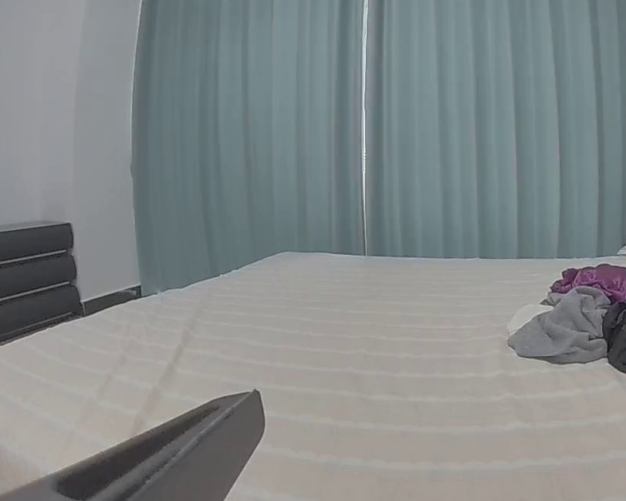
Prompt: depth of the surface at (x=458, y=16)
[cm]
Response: 167.8 centimeters

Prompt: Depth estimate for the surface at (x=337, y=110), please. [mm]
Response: 2022 millimeters

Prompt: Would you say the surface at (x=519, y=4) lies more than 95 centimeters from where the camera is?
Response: yes

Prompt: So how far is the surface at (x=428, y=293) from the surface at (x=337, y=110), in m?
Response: 1.262 meters

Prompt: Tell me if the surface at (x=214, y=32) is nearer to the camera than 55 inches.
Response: no

